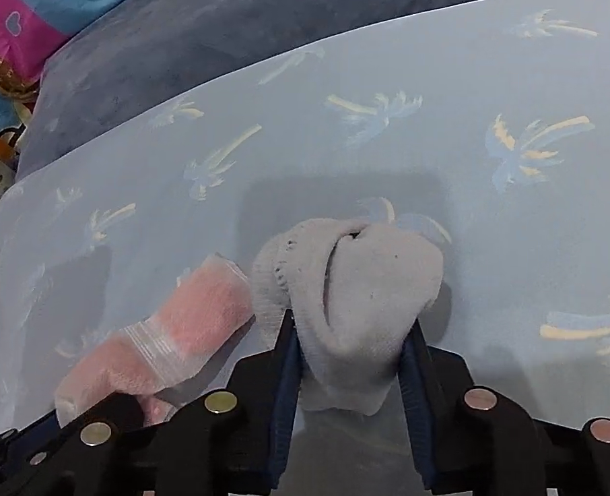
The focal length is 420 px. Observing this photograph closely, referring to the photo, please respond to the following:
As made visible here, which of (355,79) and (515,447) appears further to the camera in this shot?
(355,79)

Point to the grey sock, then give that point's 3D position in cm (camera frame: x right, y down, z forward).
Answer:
[355, 288], at (1.3, 1.1, 11.2)

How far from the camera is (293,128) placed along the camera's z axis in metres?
0.215

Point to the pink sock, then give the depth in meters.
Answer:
(187, 329), 0.151 meters

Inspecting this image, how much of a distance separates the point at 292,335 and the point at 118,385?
73 mm

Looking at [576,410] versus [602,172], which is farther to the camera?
[602,172]

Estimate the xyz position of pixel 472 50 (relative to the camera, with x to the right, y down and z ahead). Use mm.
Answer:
(90, -107, 195)

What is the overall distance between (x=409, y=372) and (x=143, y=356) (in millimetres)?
97

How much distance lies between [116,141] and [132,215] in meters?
0.101

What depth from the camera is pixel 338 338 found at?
10.6 cm

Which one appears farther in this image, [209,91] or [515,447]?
[209,91]

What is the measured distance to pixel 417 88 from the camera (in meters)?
0.196

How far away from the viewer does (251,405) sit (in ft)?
0.272

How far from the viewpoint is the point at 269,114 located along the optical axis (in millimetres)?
230

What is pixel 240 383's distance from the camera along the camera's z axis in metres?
0.090

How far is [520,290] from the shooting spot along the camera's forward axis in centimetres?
12.8

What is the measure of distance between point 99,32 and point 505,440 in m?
0.706

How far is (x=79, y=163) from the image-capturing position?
317 mm

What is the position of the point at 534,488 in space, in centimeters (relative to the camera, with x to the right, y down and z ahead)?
(3.6, 4.0, 5.2)
